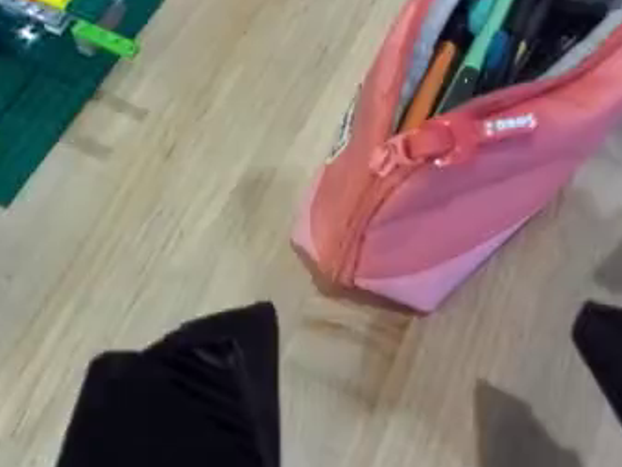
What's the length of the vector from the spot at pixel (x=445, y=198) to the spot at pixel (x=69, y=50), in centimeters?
Approximately 22.8 cm
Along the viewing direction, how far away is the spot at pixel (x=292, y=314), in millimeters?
Approximately 309 mm
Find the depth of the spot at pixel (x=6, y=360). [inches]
Approximately 11.4 in
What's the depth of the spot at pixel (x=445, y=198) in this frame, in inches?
Approximately 10.6 in
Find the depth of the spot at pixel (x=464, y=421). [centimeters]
Approximately 29.1 cm
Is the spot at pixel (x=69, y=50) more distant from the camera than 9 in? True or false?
True
